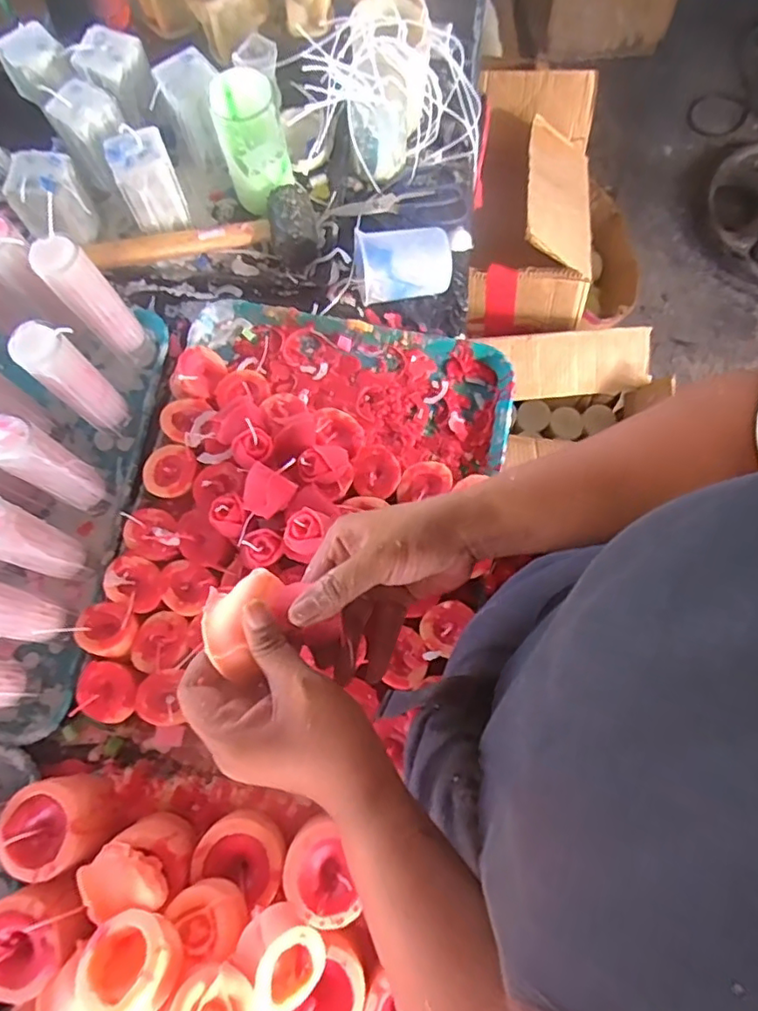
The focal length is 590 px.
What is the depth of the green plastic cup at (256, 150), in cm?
62.8
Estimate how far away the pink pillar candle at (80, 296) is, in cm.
53.9
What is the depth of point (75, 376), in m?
0.506
